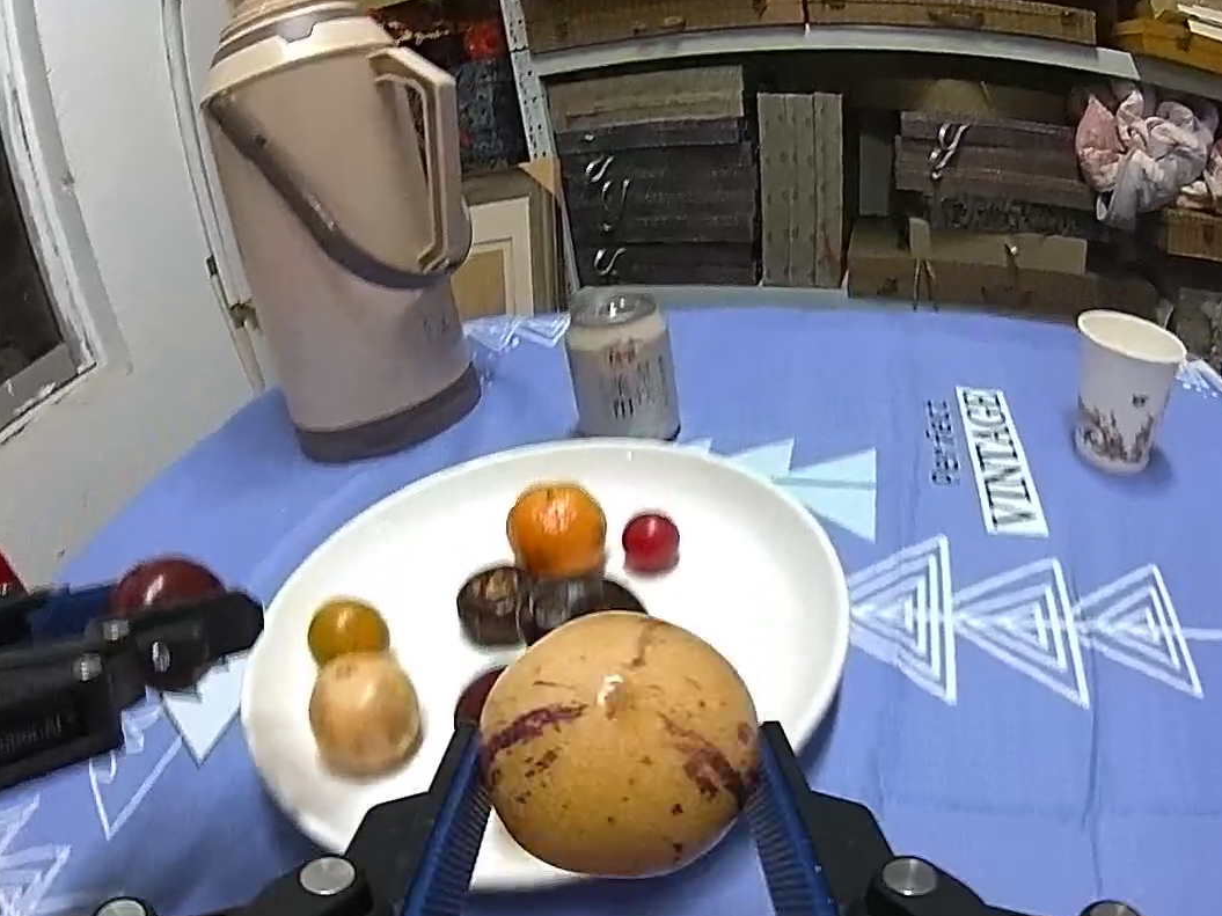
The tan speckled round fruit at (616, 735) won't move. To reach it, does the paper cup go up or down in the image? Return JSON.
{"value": "down"}
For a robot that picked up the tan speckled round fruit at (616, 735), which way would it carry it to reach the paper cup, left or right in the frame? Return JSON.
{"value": "right"}
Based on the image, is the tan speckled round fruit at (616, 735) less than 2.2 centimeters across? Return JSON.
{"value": false}
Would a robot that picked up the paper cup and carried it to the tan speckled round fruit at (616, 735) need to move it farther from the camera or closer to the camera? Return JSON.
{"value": "closer"}
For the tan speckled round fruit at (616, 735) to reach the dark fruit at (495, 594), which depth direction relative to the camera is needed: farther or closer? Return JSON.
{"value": "farther"}
